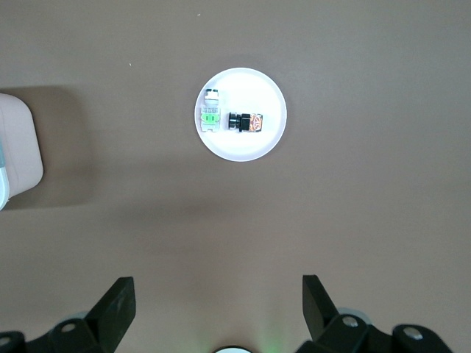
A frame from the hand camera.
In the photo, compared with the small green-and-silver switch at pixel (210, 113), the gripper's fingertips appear lower.
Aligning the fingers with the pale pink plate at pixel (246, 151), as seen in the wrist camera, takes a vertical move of 0.065 m up.
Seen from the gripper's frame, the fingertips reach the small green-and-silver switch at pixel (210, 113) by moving 0.037 m left, 0.139 m up and 0.414 m forward.
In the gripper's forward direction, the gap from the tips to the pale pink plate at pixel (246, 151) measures 0.441 m.
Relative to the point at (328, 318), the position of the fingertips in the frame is higher.
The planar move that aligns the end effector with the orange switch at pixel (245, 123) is 0.031 m right and 0.120 m up.
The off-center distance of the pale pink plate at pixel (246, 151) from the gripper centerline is 0.035 m right.
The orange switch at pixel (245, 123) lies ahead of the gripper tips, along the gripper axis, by 0.417 m.
